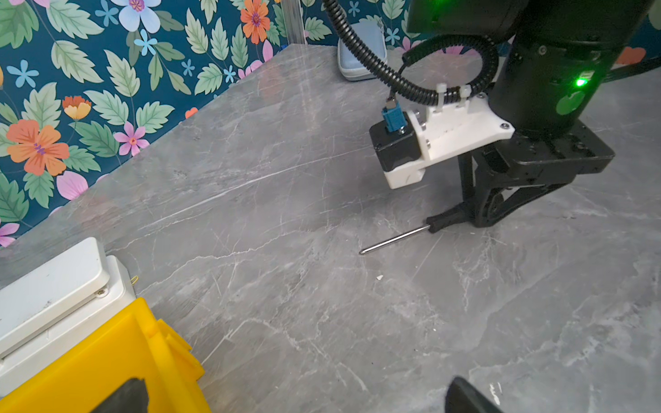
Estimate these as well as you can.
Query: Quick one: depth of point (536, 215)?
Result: 31.7 centimetres or so.
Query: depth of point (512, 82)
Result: It's roughly 21.4 centimetres from the lens.
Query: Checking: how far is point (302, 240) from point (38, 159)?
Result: My estimate is 43.7 centimetres.
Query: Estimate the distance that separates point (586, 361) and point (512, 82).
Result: About 18.6 centimetres apart.
